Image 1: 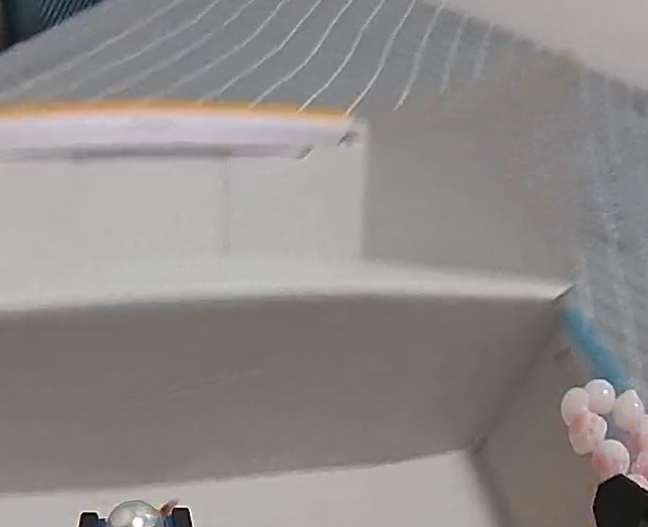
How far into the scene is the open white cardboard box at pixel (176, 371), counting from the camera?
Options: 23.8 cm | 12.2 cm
23.8 cm
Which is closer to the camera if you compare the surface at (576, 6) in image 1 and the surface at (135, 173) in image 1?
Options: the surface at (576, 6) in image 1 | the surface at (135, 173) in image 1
the surface at (135, 173) in image 1
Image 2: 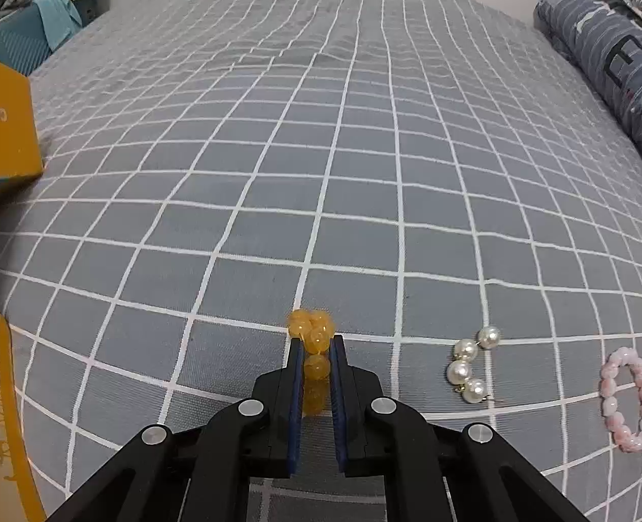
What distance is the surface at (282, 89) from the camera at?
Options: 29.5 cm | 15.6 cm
29.5 cm
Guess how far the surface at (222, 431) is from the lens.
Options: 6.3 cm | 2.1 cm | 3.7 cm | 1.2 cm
6.3 cm
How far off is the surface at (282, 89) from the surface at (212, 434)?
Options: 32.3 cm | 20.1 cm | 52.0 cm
32.3 cm
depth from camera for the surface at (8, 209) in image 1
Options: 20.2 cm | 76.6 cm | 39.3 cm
39.3 cm
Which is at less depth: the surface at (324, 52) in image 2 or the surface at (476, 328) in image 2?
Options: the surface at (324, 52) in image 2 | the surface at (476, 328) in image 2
the surface at (476, 328) in image 2
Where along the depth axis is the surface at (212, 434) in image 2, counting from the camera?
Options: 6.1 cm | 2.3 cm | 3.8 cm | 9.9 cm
6.1 cm
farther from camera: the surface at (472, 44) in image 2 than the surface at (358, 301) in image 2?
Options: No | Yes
Yes
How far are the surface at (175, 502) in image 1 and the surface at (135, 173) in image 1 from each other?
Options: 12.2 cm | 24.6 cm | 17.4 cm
24.6 cm
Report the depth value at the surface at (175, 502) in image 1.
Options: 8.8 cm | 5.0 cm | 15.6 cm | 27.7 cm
27.7 cm
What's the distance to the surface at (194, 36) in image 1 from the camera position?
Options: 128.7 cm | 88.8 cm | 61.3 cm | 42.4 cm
88.8 cm
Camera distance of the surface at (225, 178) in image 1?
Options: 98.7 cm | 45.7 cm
45.7 cm
